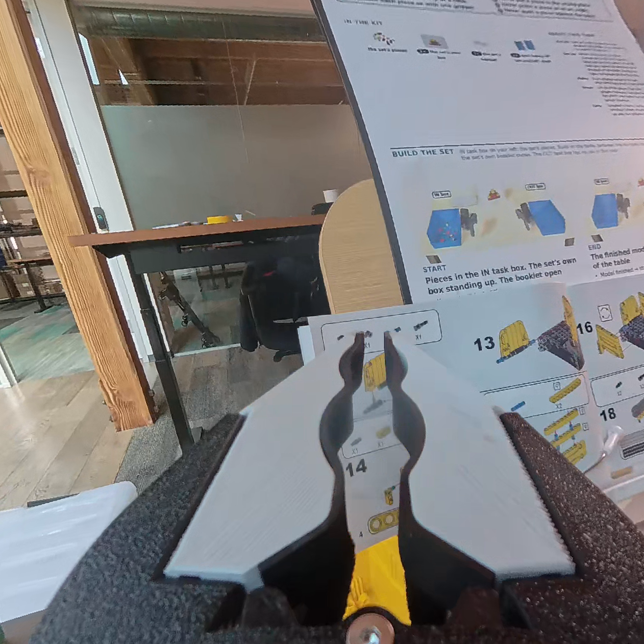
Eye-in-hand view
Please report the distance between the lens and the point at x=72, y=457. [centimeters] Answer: 216.9 centimeters.
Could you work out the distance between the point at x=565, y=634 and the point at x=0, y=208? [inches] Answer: 231.4 inches.
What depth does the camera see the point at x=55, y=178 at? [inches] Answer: 83.6 inches.
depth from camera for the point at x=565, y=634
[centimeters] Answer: 4.6 centimeters.
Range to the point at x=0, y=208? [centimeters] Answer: 488.7 centimeters.
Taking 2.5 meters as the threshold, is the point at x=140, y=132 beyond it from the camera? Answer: Yes.
